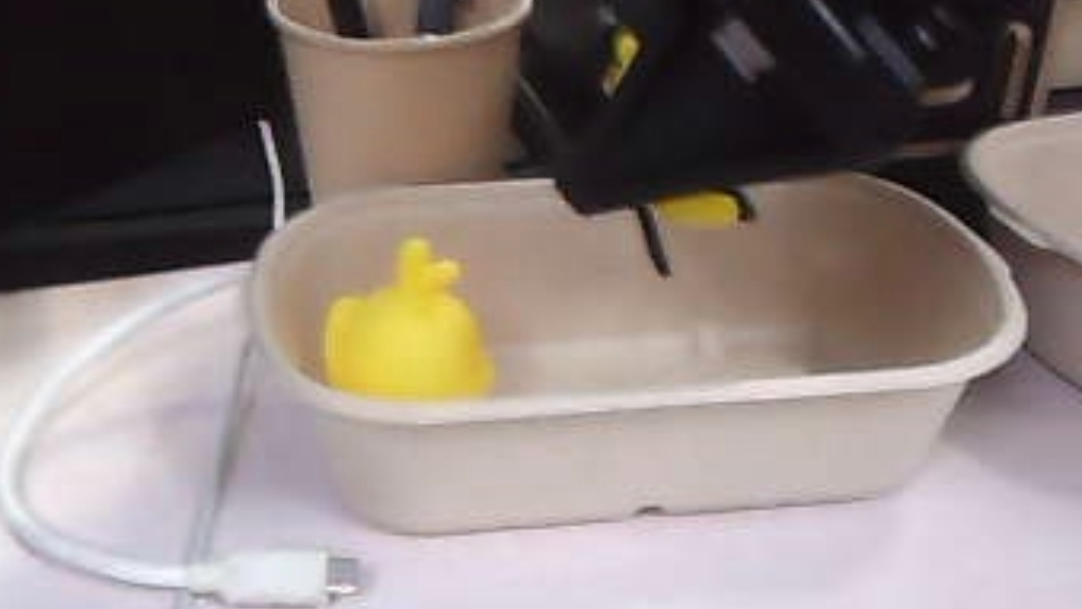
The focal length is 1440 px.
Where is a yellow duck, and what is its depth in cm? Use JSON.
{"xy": [406, 339], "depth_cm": 33.8}
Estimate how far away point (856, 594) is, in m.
0.328
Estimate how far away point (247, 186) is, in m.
0.503
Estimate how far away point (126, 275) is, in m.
0.459
